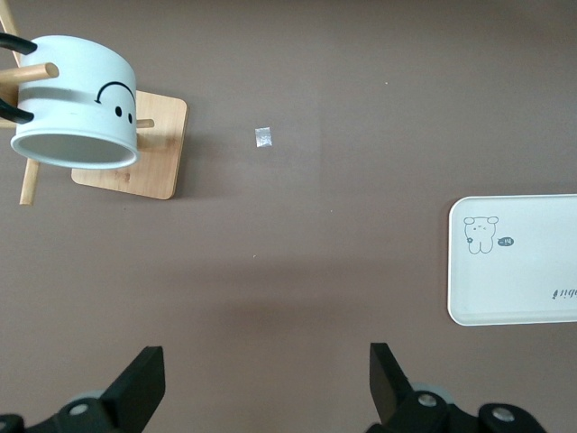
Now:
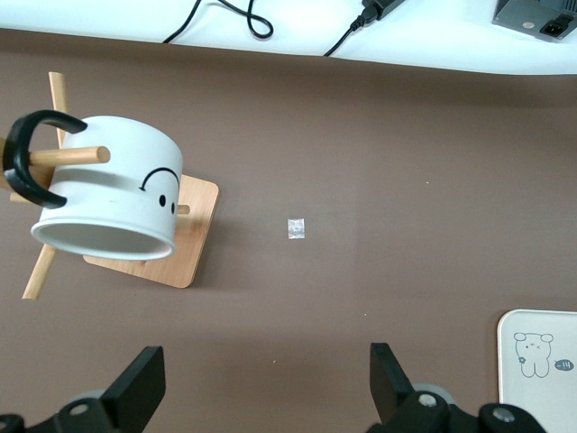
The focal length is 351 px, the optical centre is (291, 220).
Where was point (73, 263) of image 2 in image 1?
[63, 184]
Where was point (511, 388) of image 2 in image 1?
[459, 264]
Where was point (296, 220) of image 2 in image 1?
[262, 129]
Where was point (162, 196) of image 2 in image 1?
[118, 107]
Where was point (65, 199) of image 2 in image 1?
[32, 114]
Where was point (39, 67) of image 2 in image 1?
out of view
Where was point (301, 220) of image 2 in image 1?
[267, 129]
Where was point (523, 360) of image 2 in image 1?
[470, 240]
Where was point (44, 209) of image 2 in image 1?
[18, 125]
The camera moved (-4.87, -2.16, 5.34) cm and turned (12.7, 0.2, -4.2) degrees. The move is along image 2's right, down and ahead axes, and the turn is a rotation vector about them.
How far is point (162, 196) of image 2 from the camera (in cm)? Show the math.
In image 1: (118, 107)
Lens distortion: small
Corrected for the turn = (118, 107) rotated by (-12.7, -0.2, 4.2) degrees = (130, 177)
Shift in x = 130 − 162 = -32 px
Pixels from centre = 130 − 291 = -161 px
Depth = (focal length × move right − pixels from centre × move ahead) ÷ shift = (351 × (-4.87) − (-161) × 5.34) ÷ (-32) = (-1709.37 − (-859.74)) ÷ (-32) = -849.63 ÷ (-32) = 26.6 cm
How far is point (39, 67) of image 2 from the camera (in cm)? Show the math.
In image 1: out of view, so can't triangulate
Depth by eye ≈ 54.8 cm
